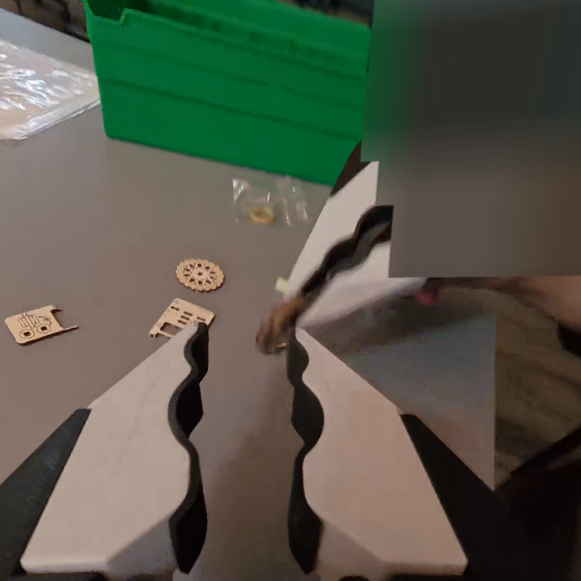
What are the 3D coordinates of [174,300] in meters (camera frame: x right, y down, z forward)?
(-0.076, 0.009, 0.265)

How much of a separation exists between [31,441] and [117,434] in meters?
0.129

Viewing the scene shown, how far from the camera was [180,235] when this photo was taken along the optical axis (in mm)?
327

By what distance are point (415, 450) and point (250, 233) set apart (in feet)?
0.954

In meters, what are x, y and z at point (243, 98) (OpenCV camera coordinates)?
(-0.044, -0.163, 0.402)

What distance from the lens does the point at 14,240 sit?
271 millimetres

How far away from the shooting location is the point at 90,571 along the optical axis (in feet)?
0.172

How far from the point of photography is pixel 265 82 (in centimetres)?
39.3

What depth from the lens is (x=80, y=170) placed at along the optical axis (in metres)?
0.359

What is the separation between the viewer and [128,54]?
1.218ft

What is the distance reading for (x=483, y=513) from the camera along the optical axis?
2.67 inches

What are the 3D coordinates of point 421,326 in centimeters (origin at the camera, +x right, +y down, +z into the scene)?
(9.9, 3.2, 32.2)

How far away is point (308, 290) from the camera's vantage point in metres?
0.199

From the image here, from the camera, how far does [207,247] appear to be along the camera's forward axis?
0.324 meters
